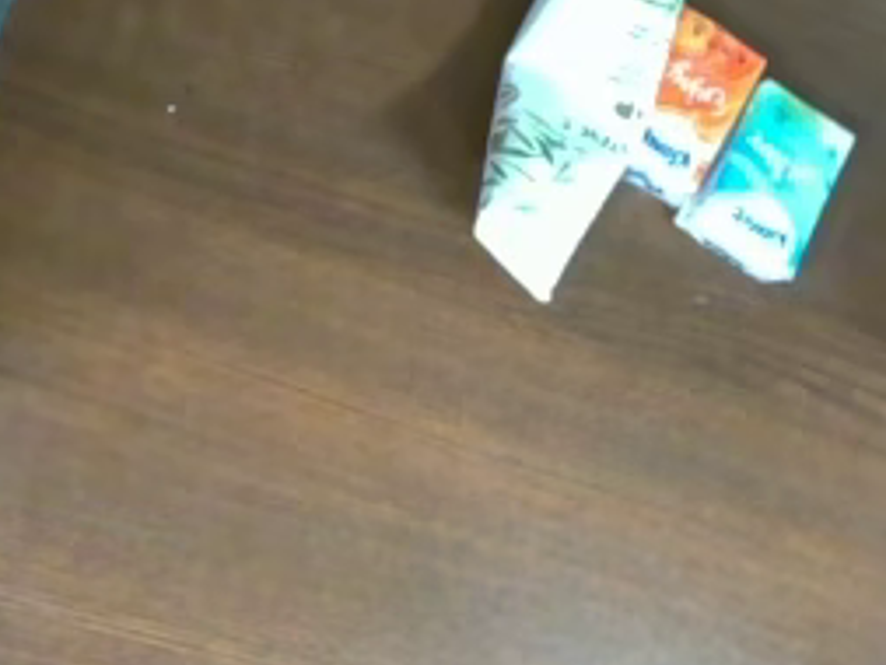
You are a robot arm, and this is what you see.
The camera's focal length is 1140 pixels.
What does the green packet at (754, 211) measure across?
0.048 m
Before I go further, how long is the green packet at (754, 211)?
0.077 m
